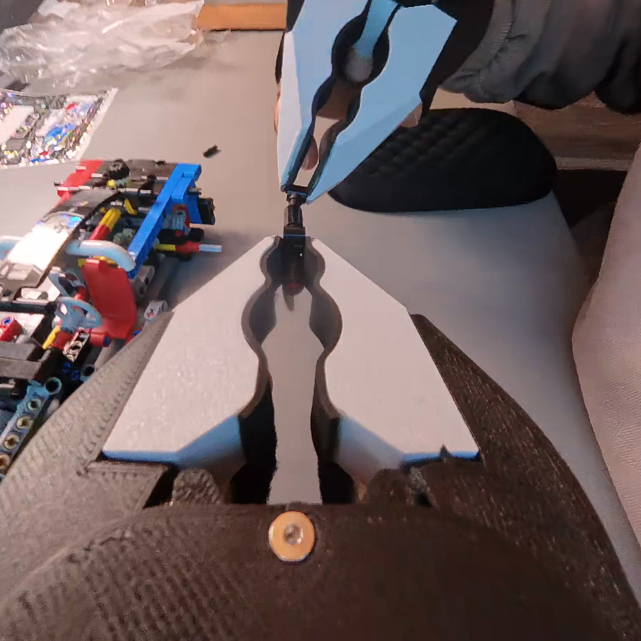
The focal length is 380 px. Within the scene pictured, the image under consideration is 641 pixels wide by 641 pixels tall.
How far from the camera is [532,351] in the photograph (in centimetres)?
22.3

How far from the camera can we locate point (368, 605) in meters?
0.049

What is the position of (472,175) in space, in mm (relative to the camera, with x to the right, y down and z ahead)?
(113, -112, 282)

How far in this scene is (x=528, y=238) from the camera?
27.2cm

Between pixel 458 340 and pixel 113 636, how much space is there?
20.9 centimetres

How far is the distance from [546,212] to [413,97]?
18.8 cm

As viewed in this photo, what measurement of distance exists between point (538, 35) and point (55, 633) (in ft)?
1.154

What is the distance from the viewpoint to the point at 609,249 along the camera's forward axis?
212 millimetres

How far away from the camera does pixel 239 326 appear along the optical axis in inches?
3.57

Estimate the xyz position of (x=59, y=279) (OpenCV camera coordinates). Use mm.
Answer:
(-151, -25, 207)

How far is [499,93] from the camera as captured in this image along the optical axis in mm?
287

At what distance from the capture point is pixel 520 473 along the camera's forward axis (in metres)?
0.067

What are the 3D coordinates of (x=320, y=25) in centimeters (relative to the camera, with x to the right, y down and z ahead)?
(0.0, -12.2, 14.2)

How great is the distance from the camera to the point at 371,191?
0.280 metres

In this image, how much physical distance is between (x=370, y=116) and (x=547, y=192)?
21.3 centimetres

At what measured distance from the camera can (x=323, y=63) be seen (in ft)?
0.468
